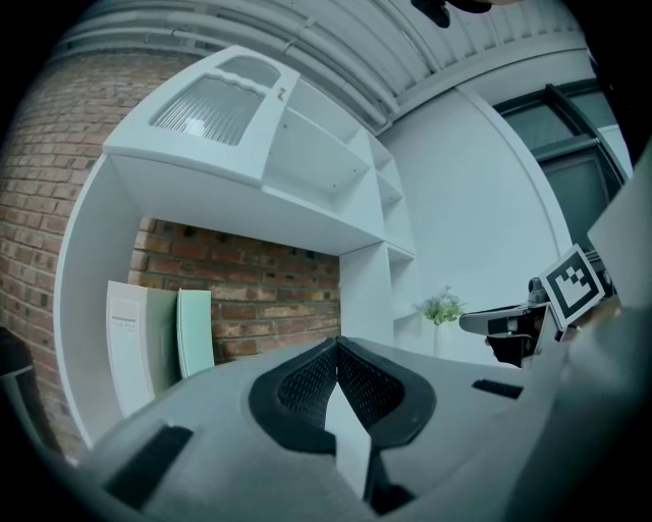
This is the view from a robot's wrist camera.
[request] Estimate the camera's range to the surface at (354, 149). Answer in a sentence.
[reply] As far as I can tell, the surface at (354, 149) is 0.665 m from the camera.
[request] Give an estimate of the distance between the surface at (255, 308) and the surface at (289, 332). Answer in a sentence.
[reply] The distance from the surface at (255, 308) to the surface at (289, 332) is 0.159 m.
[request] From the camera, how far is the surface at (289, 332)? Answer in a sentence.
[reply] As far as I can tell, the surface at (289, 332) is 0.533 m from the camera.
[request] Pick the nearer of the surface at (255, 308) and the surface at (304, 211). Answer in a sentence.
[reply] For the surface at (255, 308) versus the surface at (304, 211), closer to the camera is the surface at (304, 211).
